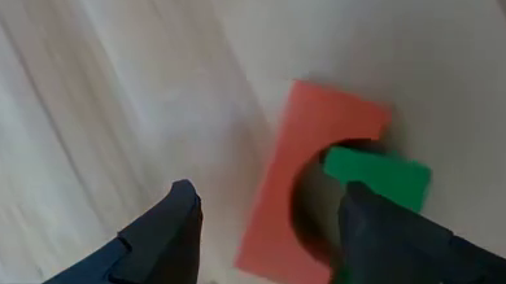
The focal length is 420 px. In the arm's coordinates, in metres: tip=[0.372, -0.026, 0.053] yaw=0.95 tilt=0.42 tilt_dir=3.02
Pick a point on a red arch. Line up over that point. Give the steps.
Red arch: at (275, 197)
Spot straight below the gripper: (275, 196)
Error right in the picture ≈ 0.000 m
Error up in the picture ≈ 0.000 m
Picture right, in the arm's axes = (cos(yaw), sin(yaw)) = (cos(0.95), sin(0.95)) = (0.582, 0.813)
Picture up, in the arm's axes = (-sin(yaw), cos(yaw)) = (-0.813, 0.582)
Move = error right × picture right + error up × picture up = 0.000 × (0.582, 0.813) + 0.000 × (-0.813, 0.582) = (0.000, 0.000) m
New position = tip + move = (0.372, -0.026) + (0.000, 0.000) = (0.372, -0.026) m
Distance to move = √(0.000² + 0.000²) = 0.000 m
Lined up before the move (within 0.02 m)? 0.000 < 0.02, so yes
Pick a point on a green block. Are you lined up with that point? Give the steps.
Green block: at (392, 177)
Spot straight below the gripper: (275, 196)
Error right in the picture ≈ 0.033 m
Error up in the picture ≈ 0.007 m
Picture right, in the arm's axes = (cos(yaw), sin(yaw)) = (cos(0.95), sin(0.95)) = (0.582, 0.813)
Picture up, in the arm's axes = (-sin(yaw), cos(yaw)) = (-0.813, 0.582)
Move = error right × picture right + error up × picture up = 0.033 × (0.582, 0.813) + 0.007 × (-0.813, 0.582) = (0.014, 0.031) m
New position = tip + move = (0.372, -0.026) + (0.014, 0.031) = (0.386, 0.005) m
Distance to move = √(0.014² + 0.031²) = 0.034 m
Lined up (within 0.02 m)? 0.034 ≥ 0.02, so no
